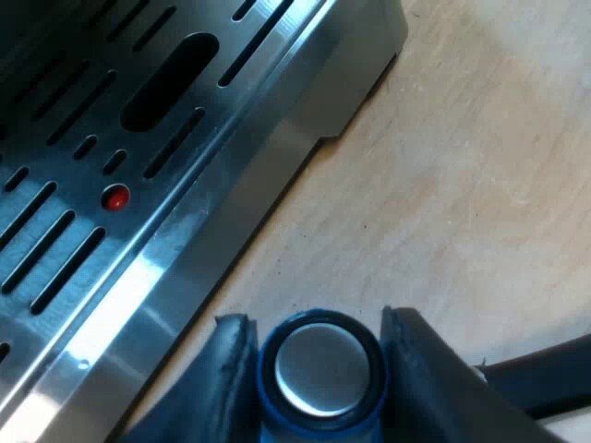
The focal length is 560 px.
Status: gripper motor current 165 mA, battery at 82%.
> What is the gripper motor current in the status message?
165 mA
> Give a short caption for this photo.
Gripper holding a round blue object beside a slotted metal tray
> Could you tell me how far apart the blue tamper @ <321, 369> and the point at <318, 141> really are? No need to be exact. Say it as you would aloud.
Fifteen centimetres.
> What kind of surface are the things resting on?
A light wooden surface
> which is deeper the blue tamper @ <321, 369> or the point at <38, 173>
The point at <38, 173>.
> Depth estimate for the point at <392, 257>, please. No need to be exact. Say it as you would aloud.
Twenty-two centimetres.
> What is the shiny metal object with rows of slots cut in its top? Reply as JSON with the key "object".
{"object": "drip tray"}
